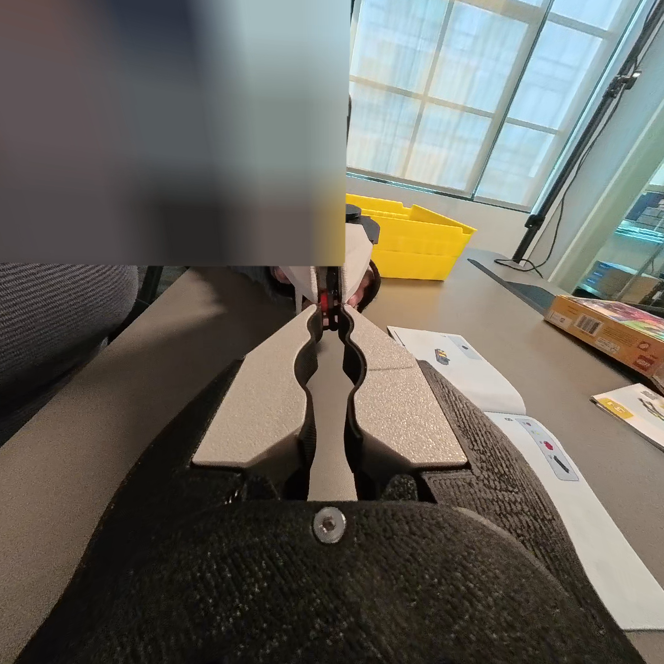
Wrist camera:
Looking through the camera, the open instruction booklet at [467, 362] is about 30 centimeters away.
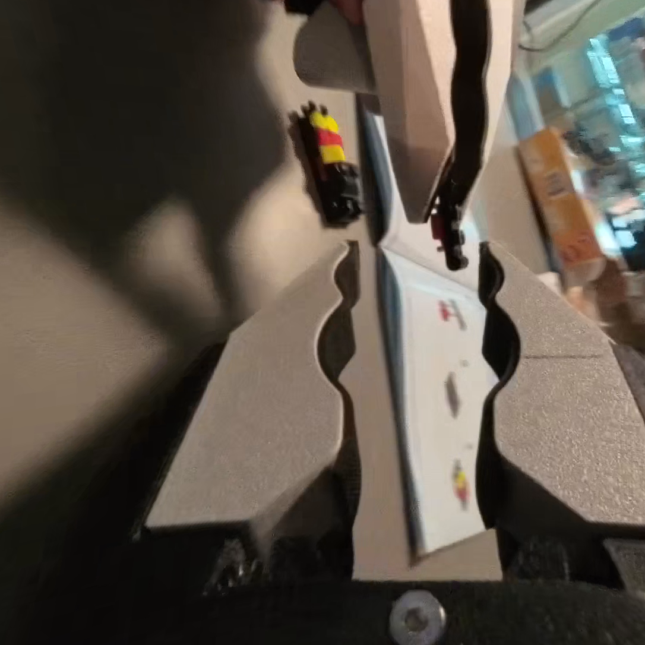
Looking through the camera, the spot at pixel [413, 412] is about 21 centimeters away.
